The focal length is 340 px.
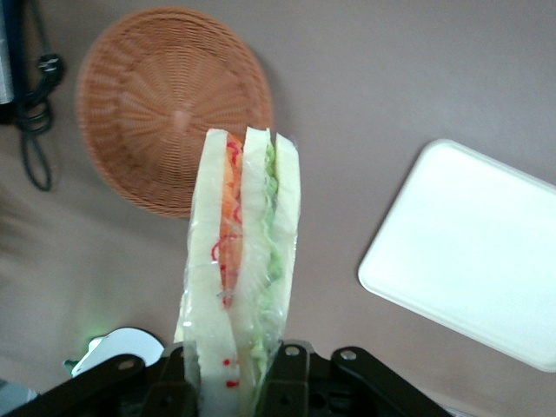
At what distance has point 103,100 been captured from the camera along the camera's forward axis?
0.518 m

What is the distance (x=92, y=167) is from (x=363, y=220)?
46.9 cm

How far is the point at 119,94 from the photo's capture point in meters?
0.527

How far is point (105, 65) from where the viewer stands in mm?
493

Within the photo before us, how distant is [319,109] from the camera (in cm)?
50.8

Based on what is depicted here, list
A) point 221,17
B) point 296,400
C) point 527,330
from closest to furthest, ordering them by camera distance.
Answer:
point 296,400 → point 221,17 → point 527,330

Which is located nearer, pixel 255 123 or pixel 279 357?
pixel 279 357

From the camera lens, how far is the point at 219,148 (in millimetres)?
161

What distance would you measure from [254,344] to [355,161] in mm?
434

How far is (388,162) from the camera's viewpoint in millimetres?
514

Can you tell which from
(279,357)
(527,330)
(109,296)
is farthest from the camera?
(109,296)

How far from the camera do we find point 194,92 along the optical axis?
51.5 cm

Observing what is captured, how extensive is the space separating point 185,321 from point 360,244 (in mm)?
458

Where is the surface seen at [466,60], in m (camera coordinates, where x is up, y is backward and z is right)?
(0.213, -0.467, 0.259)

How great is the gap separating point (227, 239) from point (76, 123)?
0.561 meters

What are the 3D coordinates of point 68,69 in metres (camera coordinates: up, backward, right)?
(0.232, -0.544, -0.345)

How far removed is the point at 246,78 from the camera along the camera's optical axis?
47.9 centimetres

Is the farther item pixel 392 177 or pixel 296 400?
pixel 392 177

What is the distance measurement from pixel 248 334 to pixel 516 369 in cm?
64.3

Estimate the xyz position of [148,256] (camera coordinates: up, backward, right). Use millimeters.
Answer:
(-79, -608, -238)

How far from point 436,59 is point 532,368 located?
1.729 feet

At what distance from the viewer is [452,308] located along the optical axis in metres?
0.554

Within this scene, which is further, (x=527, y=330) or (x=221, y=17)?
(x=527, y=330)
